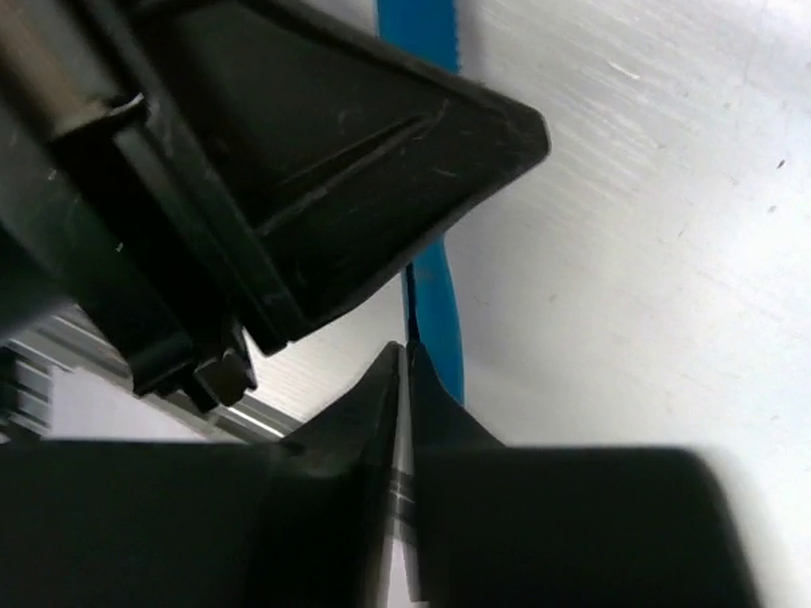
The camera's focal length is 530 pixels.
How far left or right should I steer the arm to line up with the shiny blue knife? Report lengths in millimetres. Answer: 3 mm right
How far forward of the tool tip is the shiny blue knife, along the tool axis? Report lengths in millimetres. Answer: 69 mm
